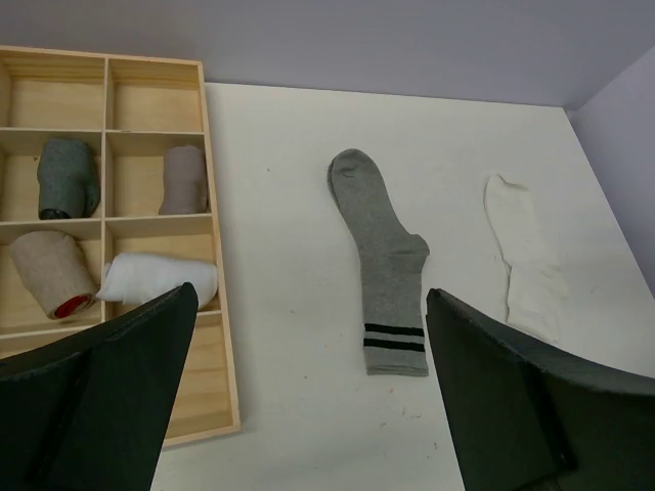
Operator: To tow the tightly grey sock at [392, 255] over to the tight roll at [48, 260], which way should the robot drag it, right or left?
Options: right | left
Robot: left
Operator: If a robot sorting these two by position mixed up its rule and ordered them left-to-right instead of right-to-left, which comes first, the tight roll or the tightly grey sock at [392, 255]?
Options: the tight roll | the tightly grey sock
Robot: the tight roll
